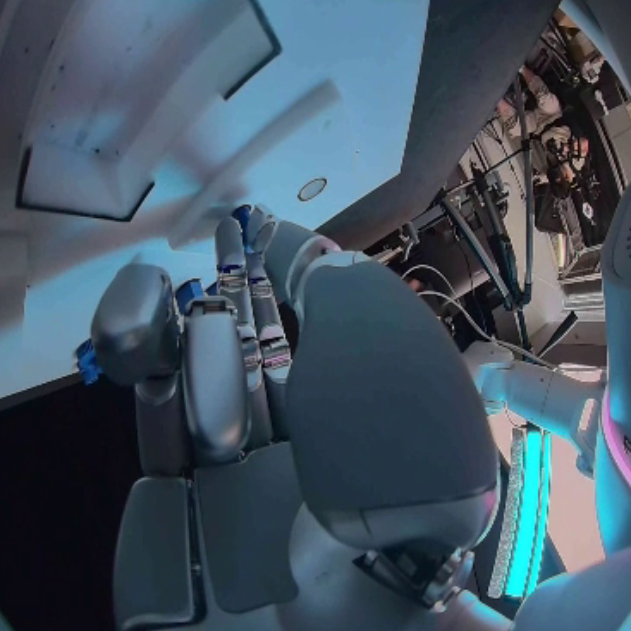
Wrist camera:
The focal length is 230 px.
Prompt: So how far away from us is point (373, 114) in this picture, in meters? Round it.
Response: 0.12

Prompt: Determine whether point (337, 208) is positioned at a distance of less than 0.4 m from the camera.
Response: yes

Prompt: So how far away from us is point (305, 141) in this picture, in meters? Round it.
Response: 0.11

Prompt: Please tell me the depth of point (267, 145) as seen from the camera. (in meters) Round it.
Response: 0.09

